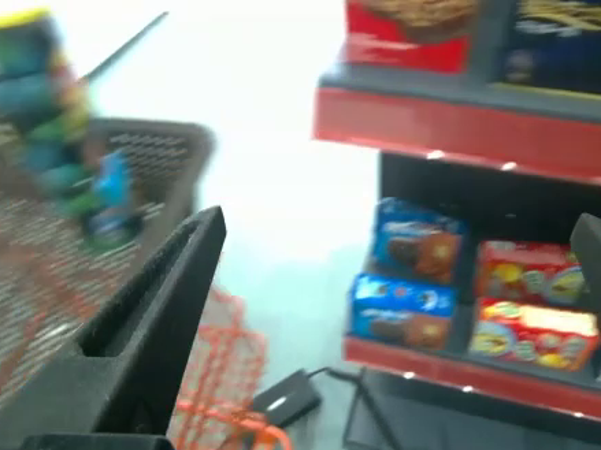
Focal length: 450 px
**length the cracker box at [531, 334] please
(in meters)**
It's about 0.151m long.

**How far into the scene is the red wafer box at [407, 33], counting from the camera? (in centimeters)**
It's roughly 32.6cm from the lens.

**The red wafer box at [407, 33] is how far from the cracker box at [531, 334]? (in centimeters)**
The distance is about 40.6cm.

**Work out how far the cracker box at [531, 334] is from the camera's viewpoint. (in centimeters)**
It's about 57.5cm away.

